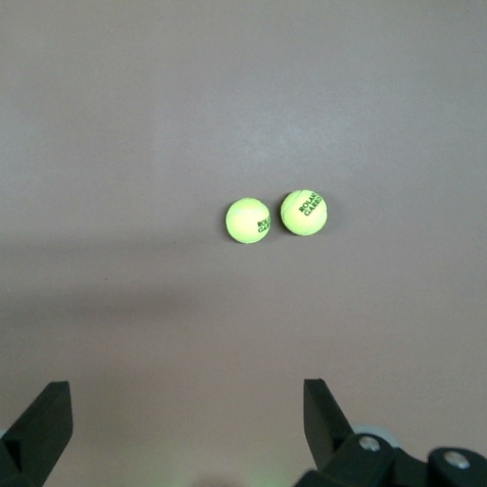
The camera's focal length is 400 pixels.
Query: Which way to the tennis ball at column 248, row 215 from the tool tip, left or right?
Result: right
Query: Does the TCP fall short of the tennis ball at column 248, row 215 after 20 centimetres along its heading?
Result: Yes
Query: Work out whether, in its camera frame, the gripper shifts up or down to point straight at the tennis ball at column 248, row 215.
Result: up
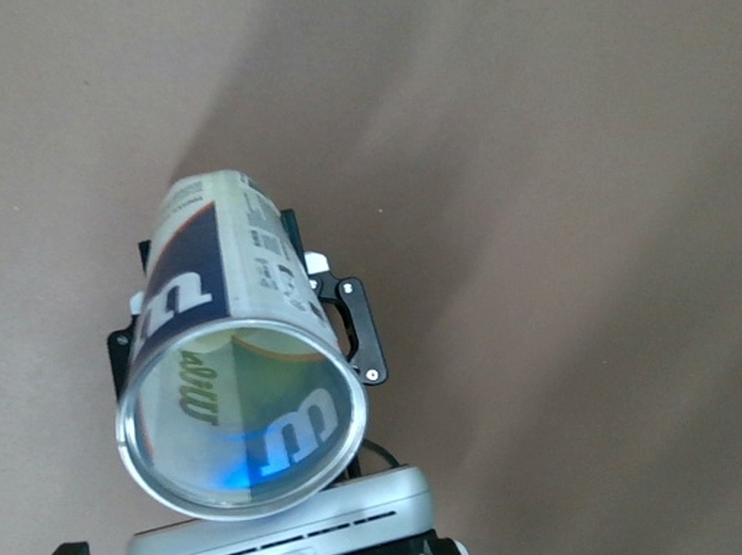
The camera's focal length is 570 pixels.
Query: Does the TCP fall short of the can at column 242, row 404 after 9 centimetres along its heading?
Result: No
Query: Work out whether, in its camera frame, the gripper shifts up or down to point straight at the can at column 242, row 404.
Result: up
